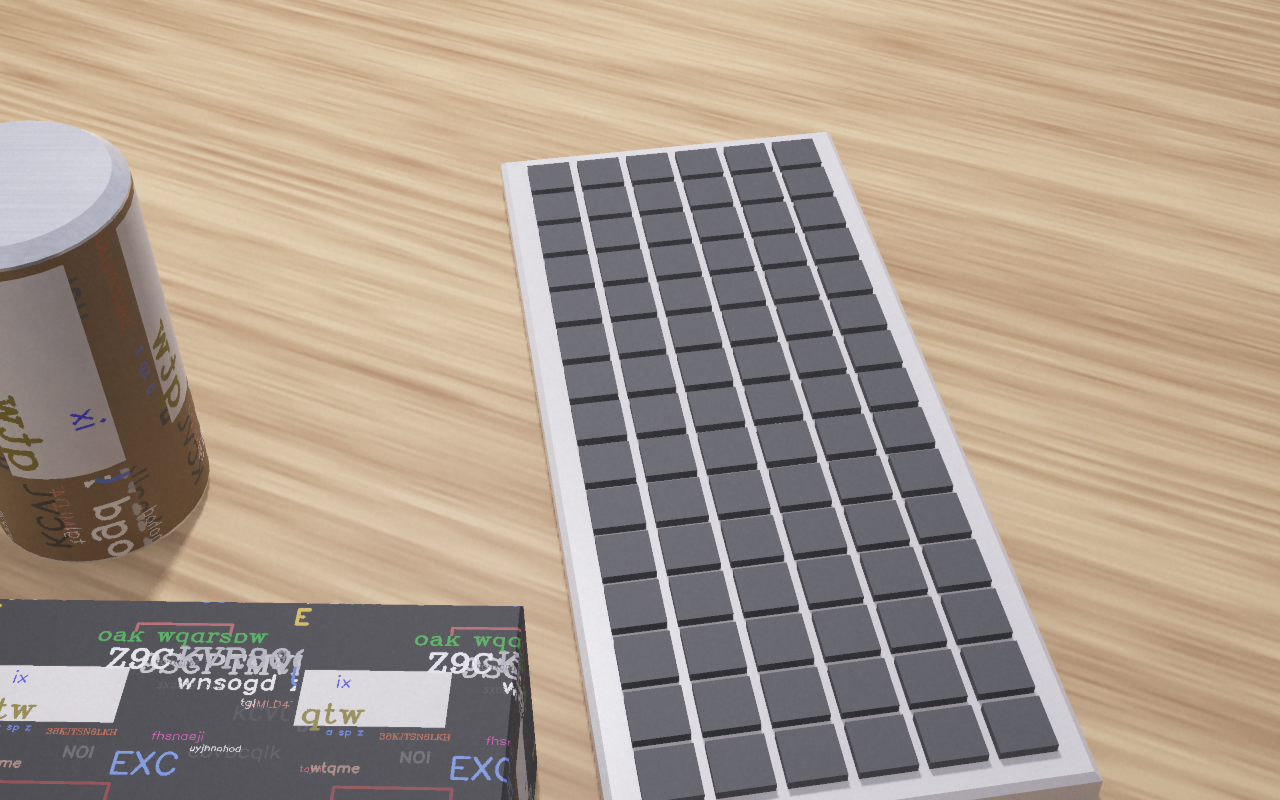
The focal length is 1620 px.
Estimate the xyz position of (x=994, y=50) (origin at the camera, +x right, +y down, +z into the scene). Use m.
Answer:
(0.154, -0.152, 0.706)

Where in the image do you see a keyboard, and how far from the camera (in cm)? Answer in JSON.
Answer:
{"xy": [768, 495], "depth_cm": 49.8}

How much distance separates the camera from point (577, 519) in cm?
49.1

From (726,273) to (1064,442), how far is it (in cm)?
13.0

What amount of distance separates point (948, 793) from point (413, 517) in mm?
187

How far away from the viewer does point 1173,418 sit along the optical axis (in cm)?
54.1

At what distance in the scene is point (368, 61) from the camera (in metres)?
0.703

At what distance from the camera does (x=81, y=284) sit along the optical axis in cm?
42.9

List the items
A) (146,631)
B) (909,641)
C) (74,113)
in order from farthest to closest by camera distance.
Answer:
(74,113) → (909,641) → (146,631)

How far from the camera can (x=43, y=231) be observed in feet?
1.375

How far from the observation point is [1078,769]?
1.398 feet

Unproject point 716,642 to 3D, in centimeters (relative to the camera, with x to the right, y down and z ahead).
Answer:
(2.1, 6.8, 45.3)

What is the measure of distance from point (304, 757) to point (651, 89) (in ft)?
1.286

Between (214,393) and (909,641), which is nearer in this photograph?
(909,641)

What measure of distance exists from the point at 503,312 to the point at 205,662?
0.225 meters

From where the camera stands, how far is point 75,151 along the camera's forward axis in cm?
44.5

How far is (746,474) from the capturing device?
1.640ft

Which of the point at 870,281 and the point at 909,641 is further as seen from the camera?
the point at 870,281
